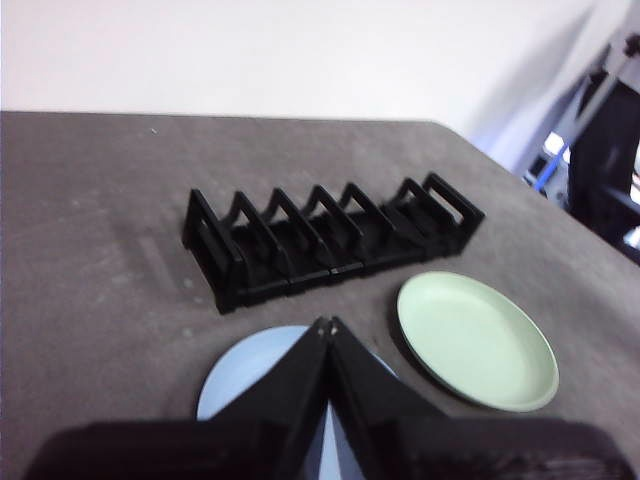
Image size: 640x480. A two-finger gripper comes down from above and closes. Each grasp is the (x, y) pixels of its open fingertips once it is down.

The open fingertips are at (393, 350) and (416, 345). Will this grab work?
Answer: Yes

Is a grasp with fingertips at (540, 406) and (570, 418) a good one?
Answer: No

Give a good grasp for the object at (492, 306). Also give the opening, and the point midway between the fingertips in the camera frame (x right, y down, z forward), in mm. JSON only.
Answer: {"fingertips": [[529, 373], [564, 390]], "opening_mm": 43, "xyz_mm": [257, 166, 535]}

